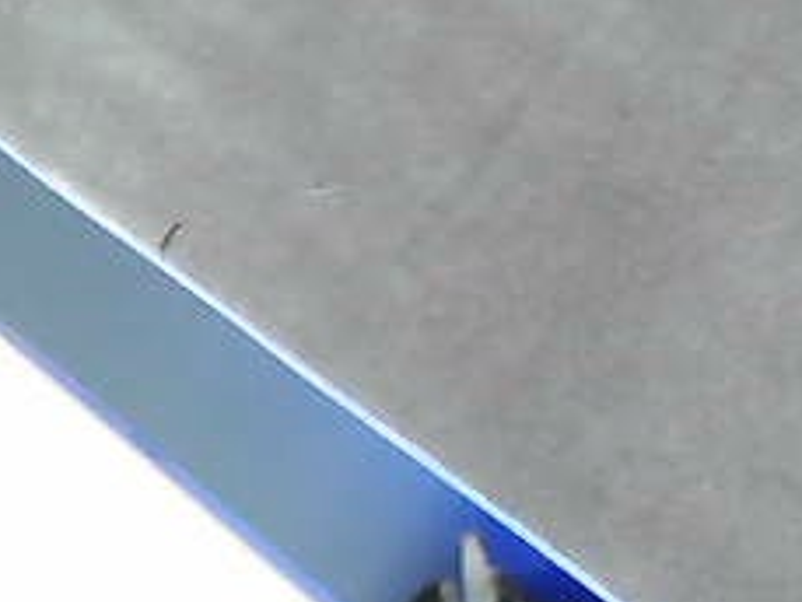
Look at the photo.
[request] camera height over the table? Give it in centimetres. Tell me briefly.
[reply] The camera is at 34.9 centimeters.
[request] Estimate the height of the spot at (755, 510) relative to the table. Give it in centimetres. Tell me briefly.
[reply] It's 0.0 centimeters up.
